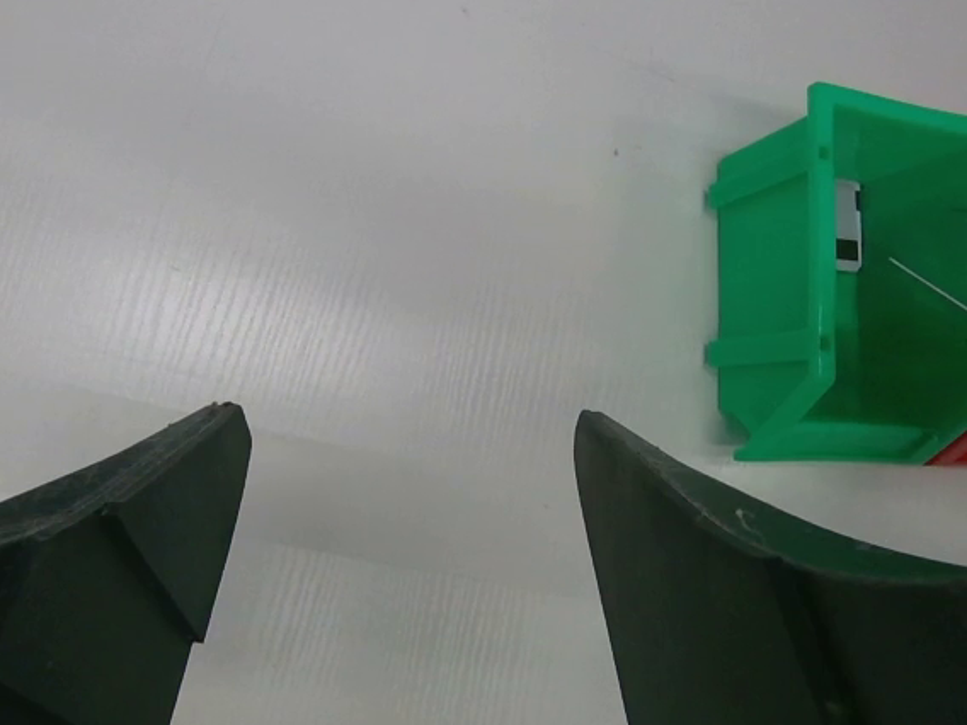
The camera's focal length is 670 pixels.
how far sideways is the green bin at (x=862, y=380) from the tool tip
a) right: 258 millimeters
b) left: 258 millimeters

a) right: 258 millimeters

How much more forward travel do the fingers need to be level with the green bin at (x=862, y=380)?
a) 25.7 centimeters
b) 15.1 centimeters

b) 15.1 centimeters

